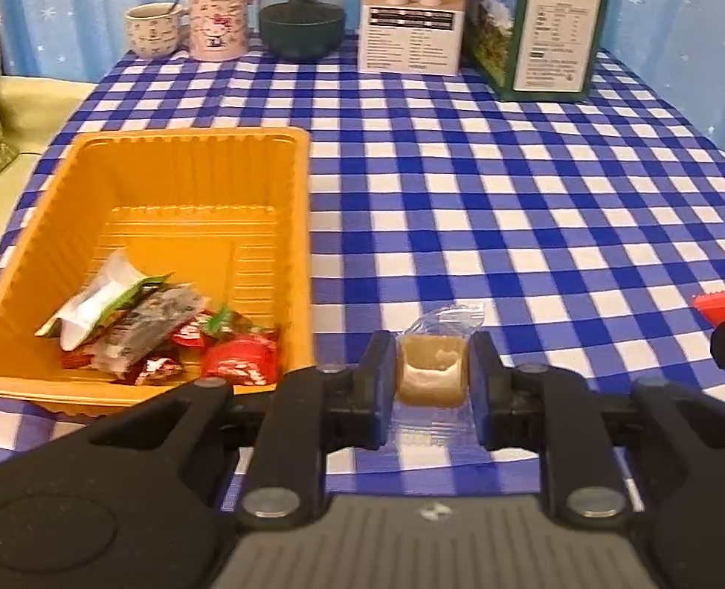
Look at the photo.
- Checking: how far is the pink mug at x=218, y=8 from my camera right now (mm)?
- 658 millimeters
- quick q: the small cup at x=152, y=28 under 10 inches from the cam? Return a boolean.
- false
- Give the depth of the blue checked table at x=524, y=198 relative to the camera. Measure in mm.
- 502 millimeters
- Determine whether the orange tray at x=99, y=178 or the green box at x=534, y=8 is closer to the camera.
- the orange tray
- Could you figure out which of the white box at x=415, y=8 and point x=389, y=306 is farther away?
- the white box at x=415, y=8
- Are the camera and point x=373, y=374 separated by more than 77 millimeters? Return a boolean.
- true
